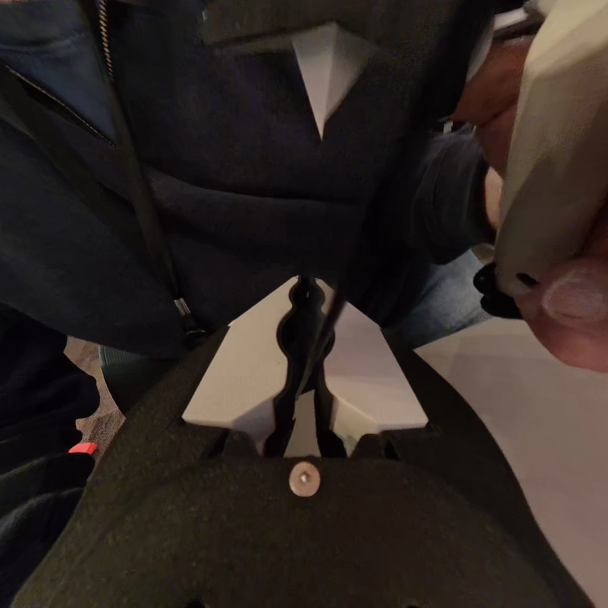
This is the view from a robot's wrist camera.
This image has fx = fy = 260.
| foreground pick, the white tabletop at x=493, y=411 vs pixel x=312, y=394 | The white tabletop at x=493, y=411 |
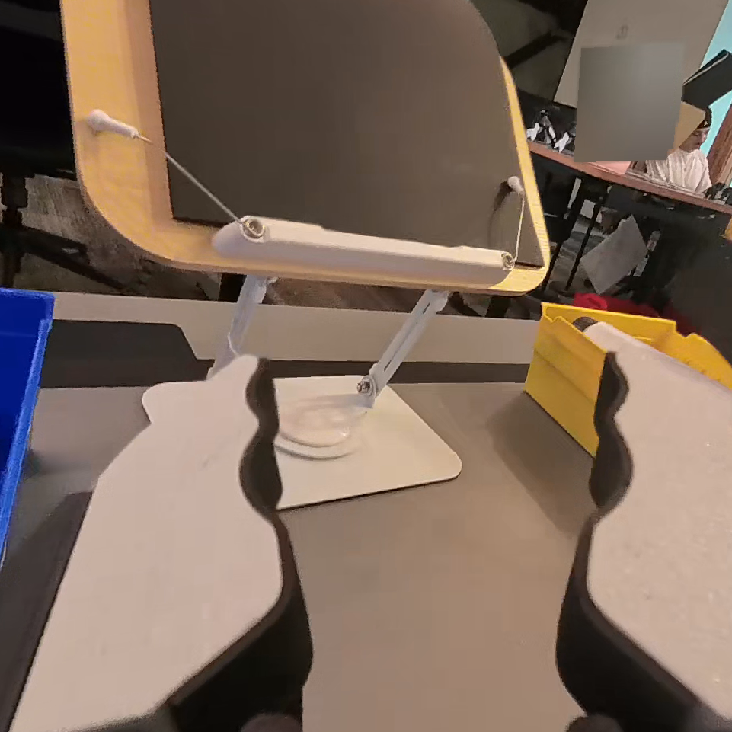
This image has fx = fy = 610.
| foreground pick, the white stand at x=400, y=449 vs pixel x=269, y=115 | Pixel x=269, y=115 |
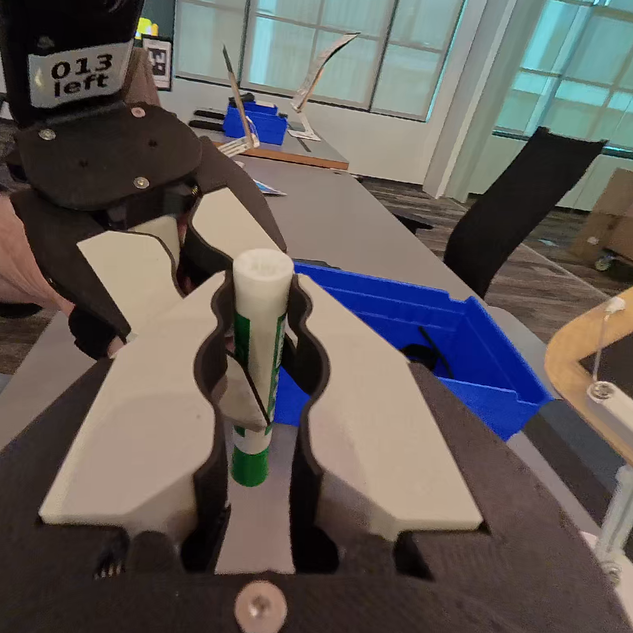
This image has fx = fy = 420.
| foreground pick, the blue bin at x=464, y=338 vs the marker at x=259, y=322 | The marker |
